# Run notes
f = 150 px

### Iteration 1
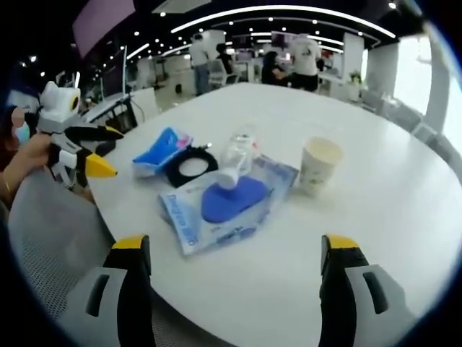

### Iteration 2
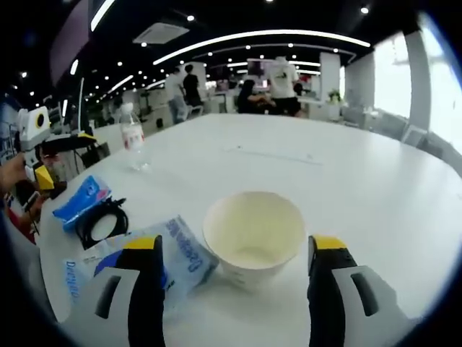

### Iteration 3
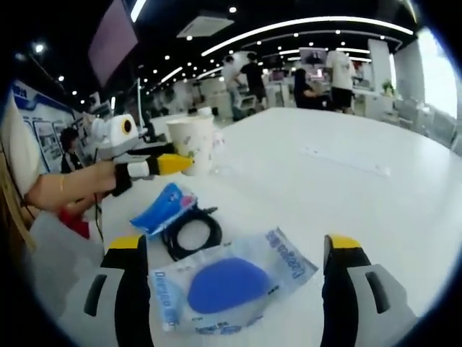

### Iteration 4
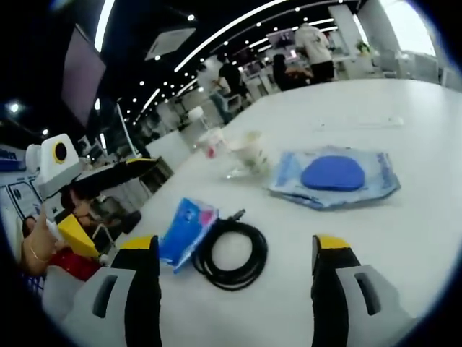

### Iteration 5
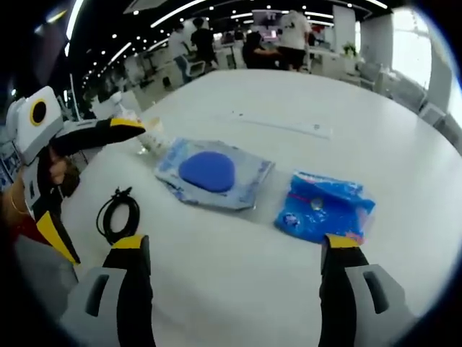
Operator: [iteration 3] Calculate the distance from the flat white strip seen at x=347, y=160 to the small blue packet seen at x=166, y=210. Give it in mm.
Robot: 456 millimeters
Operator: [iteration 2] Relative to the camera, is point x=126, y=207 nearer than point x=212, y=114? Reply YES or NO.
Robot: YES
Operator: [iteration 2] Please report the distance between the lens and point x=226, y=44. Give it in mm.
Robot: 3625 millimeters
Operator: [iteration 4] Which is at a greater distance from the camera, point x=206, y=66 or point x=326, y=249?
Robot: point x=206, y=66
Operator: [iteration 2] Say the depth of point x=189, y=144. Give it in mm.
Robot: 491 millimeters
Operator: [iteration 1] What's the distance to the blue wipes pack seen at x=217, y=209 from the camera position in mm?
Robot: 218 millimeters
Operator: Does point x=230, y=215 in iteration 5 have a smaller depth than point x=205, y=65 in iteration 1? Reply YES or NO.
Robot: YES
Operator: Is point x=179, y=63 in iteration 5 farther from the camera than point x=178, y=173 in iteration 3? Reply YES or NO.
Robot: YES
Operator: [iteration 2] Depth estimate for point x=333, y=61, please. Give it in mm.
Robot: 3294 millimeters
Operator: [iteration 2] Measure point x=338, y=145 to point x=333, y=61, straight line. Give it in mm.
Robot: 5405 millimeters
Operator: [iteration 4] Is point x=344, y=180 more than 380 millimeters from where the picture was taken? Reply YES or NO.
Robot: NO
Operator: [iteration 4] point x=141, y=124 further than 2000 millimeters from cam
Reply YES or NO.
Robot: YES
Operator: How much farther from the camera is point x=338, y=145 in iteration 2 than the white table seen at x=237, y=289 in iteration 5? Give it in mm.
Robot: 283 millimeters
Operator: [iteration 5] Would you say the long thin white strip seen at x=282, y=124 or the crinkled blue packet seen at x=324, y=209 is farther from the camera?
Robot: the long thin white strip
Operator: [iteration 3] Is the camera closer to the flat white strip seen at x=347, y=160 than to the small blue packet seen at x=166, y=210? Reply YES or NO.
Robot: NO
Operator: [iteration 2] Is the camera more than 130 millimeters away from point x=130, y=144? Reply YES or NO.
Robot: YES
